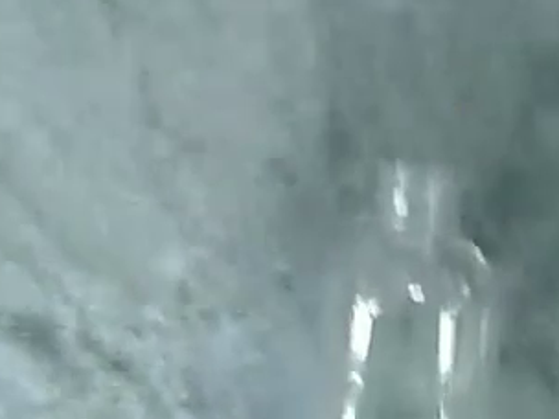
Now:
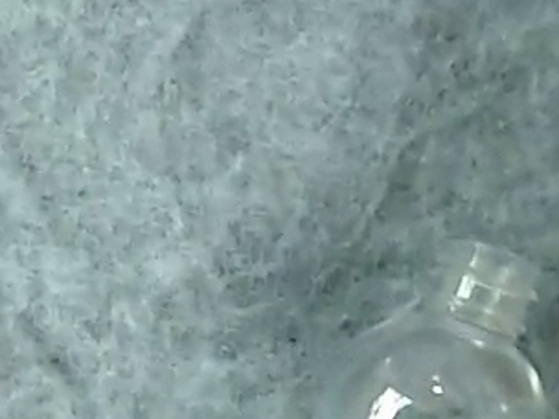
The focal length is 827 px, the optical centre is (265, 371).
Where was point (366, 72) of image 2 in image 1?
[283, 55]
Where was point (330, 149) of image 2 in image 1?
[273, 127]
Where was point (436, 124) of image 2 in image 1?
[352, 77]
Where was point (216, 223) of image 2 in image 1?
[202, 216]
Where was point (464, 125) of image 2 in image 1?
[375, 70]
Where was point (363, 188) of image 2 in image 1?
[309, 149]
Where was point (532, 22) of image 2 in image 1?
out of view
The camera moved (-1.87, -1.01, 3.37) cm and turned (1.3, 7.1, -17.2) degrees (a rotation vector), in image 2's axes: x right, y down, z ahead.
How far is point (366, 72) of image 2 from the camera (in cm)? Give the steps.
Same point in image 1: (283, 55)
Lens distortion: small
Without the rotation = (283, 55) rotated by (-1.3, -7.1, 17.2) degrees = (271, 81)
Parallax in x = 271 - 366 = -95 px
Pixels from centre = 271 - 265 = 6 px
Depth = (focal length * move right - pixels from centre * move ahead) / parallax = (827 * (-1.87) - 6 * 3.37) / (-95) = (-1546.49 - 20.22) / (-95) = -1566.71 / (-95) = 16.5 cm
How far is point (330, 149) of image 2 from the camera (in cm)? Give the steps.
Same point in image 1: (273, 127)
Lens distortion: small
Without the rotation = (273, 127) rotated by (-1.3, -7.1, 17.2) degrees = (241, 145)
Parallax in x = 241 - 330 = -89 px
Pixels from centre = 241 - 265 = -24 px
Depth = (focal length * move right - pixels from centre * move ahead) / parallax = (827 * (-1.87) - (-24) * 3.37) / (-89) = (-1546.49 - (-80.88)) / (-89) = -1465.61 / (-89) = 16.5 cm
